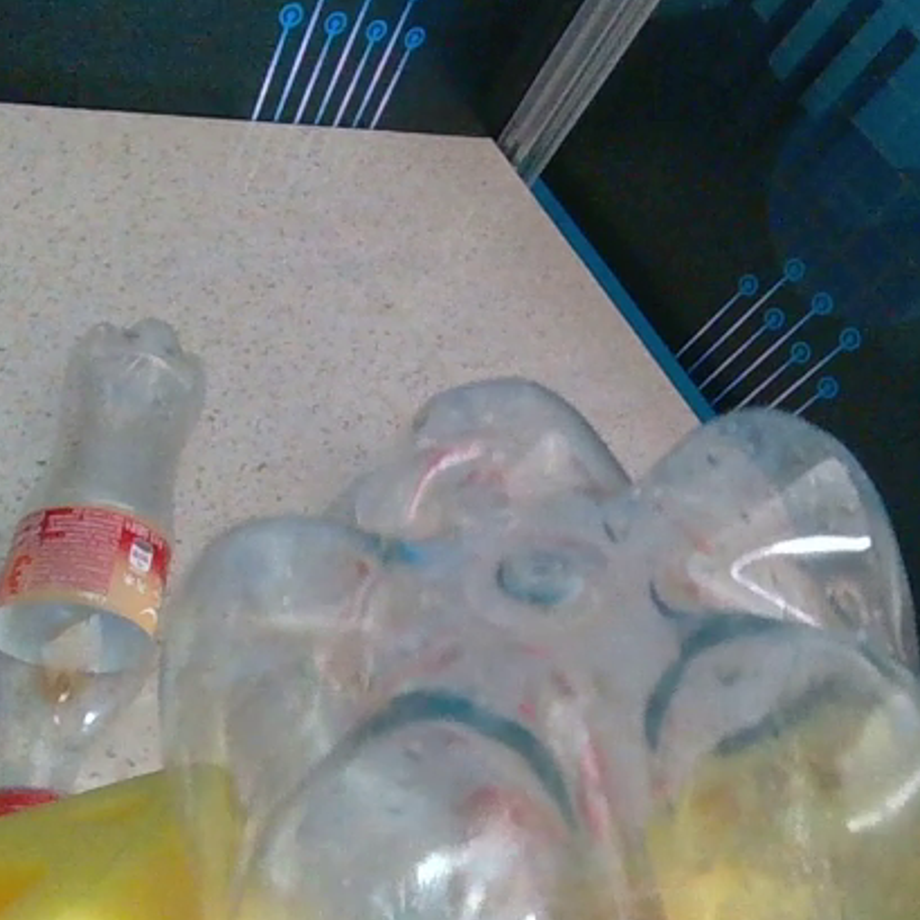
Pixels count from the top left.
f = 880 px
Which half of the picture would contain the red-labelled bottle at (x=86, y=579), right or left, after a flip that keeps the left and right edges where they are?
Answer:
Left
Is the red-labelled bottle at (x=86, y=579)'s pixel x-coordinate greater than half the image width?
Answer:
No
